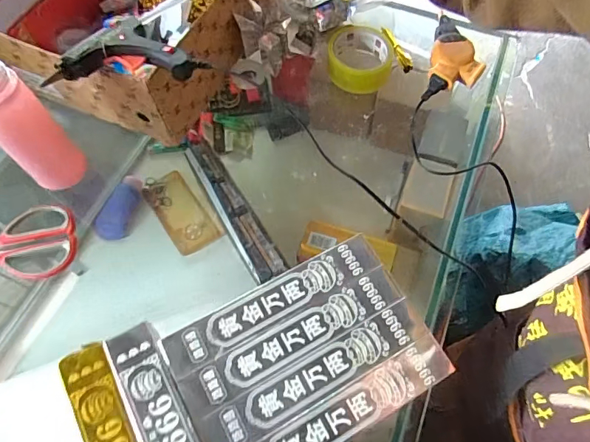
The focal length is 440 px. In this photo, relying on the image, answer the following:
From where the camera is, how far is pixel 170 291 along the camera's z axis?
0.734m

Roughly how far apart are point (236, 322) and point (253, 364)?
45 millimetres

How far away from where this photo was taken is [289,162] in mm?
861

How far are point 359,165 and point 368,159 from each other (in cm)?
2.3

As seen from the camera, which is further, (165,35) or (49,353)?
(49,353)

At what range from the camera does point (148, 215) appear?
0.803m

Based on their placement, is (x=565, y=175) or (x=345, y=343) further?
(x=565, y=175)

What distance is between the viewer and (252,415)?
404 millimetres

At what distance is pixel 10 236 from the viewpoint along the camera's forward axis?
1.725ft

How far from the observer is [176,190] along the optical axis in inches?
32.27

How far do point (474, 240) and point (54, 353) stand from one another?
35.90 inches

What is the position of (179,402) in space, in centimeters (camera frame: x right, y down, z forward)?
(-10.5, 16.6, 41.1)

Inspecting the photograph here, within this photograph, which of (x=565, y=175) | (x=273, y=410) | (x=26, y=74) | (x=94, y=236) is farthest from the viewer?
(x=565, y=175)

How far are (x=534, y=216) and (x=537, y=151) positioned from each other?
638 mm

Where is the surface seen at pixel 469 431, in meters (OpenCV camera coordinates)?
(0.351, 0.423, 0.854)

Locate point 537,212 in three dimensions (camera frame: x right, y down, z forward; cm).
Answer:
(67.5, -2.5, 116.5)

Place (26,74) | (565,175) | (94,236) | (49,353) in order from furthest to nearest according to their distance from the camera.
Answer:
(565,175)
(94,236)
(49,353)
(26,74)

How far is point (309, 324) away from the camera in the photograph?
439mm

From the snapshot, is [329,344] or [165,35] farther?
[165,35]

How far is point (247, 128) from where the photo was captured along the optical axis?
878mm

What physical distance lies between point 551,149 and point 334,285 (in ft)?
5.126

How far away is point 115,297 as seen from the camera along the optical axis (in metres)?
0.728

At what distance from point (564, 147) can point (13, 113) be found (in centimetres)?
178.1
